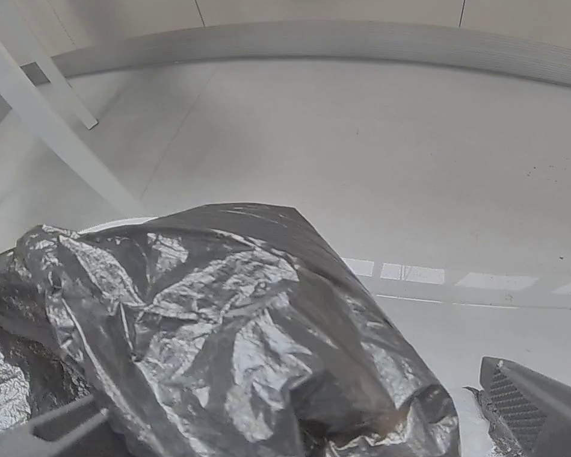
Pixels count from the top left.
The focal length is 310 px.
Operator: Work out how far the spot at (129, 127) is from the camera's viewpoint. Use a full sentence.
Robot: From where the picture was taken, the spot at (129, 127) is about 59.0 centimeters away.
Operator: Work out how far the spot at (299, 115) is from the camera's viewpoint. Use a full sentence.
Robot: From where the picture was taken, the spot at (299, 115) is about 50.5 centimeters away.
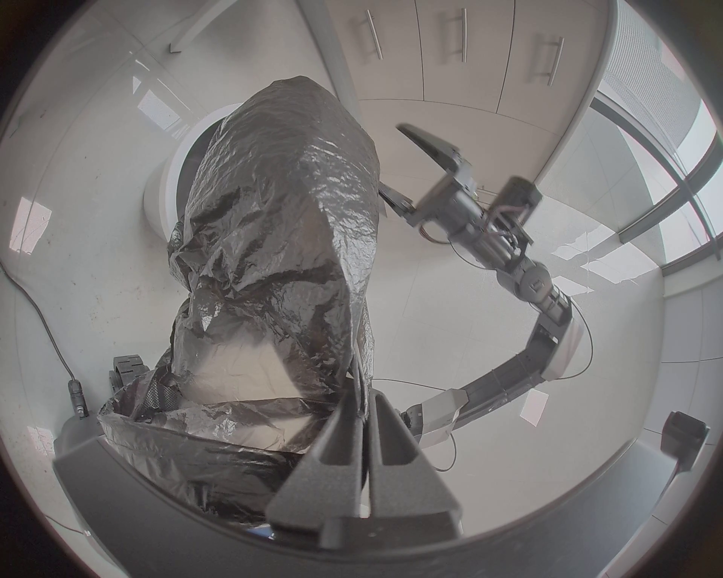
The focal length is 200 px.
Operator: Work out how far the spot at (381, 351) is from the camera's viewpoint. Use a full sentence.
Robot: From where the picture was taken, the spot at (381, 351) is about 105.9 centimeters away.
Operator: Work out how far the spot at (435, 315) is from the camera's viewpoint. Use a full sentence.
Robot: From where the picture was taken, the spot at (435, 315) is about 103.8 centimeters away.
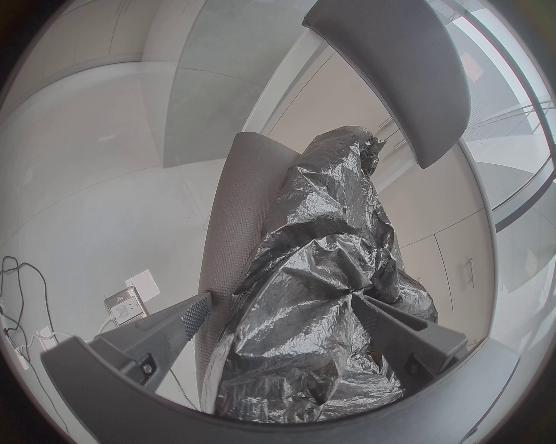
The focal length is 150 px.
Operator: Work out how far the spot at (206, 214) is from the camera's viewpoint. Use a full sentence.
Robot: From where the picture was taken, the spot at (206, 214) is about 54.1 centimeters away.
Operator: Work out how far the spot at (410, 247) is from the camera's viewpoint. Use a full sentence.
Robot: From where the picture was taken, the spot at (410, 247) is about 46.0 centimeters away.
